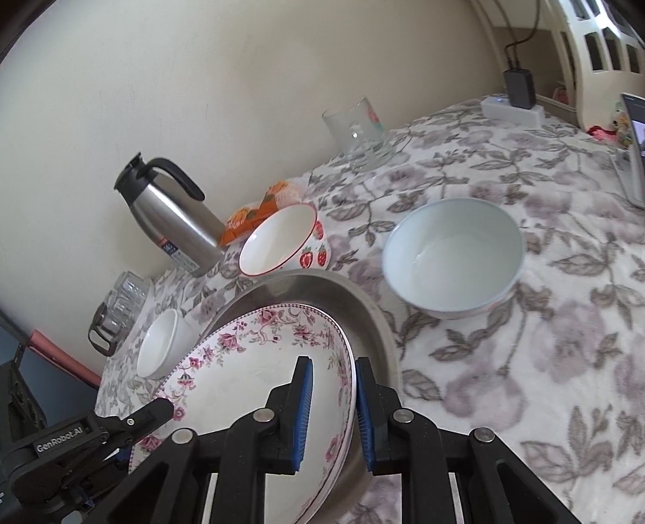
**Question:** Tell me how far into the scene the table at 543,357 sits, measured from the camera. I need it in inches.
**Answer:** I'd say 5.4 in.

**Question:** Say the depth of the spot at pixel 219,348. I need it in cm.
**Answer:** Approximately 19.8 cm.

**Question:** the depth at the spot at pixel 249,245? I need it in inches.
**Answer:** Close to 13.7 in.

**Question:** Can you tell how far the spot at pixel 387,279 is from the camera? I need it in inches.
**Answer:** The spot at pixel 387,279 sits about 7.7 in away.

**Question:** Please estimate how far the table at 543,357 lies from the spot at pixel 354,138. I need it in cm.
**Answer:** My estimate is 37.7 cm.

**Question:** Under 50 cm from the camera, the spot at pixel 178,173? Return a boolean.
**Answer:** true

